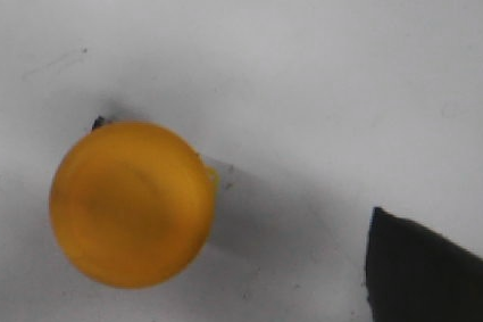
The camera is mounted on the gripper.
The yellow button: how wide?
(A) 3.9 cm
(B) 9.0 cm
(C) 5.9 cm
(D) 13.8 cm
A
